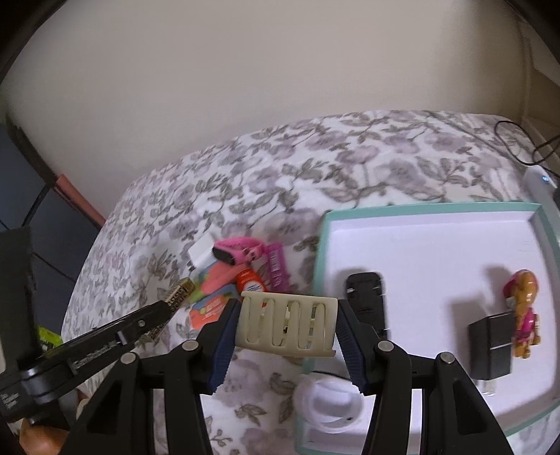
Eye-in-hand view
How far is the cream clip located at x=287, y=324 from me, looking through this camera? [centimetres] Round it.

10 centimetres

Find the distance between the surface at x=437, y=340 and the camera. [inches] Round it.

5 inches

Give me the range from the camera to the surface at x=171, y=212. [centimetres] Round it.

44 centimetres

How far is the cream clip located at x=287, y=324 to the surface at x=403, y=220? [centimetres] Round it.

18 centimetres

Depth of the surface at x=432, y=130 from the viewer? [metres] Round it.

0.29 metres

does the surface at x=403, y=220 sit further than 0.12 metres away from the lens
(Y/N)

Y

